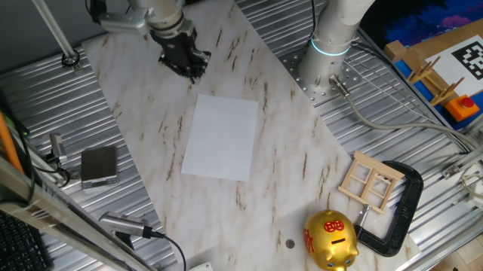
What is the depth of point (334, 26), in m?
0.98
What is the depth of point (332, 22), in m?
0.97
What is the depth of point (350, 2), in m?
0.88
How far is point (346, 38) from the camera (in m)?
1.02
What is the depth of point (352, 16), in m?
0.94
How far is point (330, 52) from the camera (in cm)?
106.7
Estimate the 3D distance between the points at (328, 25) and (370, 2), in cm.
12.5
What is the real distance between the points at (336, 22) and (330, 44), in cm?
8.1
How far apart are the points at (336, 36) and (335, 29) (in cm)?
2.5
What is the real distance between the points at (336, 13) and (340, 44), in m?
0.12
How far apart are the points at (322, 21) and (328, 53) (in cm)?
10.7
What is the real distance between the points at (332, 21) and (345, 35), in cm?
6.5
